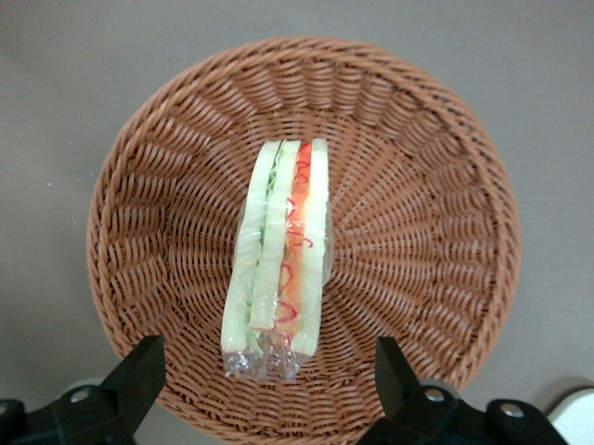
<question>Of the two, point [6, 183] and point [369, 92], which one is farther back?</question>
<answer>Point [6, 183]</answer>
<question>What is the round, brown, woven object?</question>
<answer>It is a wicker basket.</answer>
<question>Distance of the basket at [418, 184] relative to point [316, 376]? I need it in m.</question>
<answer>0.18 m</answer>
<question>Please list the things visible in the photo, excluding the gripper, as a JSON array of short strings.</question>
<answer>["wicker basket", "wrapped sandwich", "grey surface", "partly visible white object"]</answer>
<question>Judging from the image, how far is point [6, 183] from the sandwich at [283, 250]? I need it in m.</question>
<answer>0.25 m</answer>
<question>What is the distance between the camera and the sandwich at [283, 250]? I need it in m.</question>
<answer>0.20 m</answer>
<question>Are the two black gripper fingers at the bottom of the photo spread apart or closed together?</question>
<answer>Spread apart</answer>
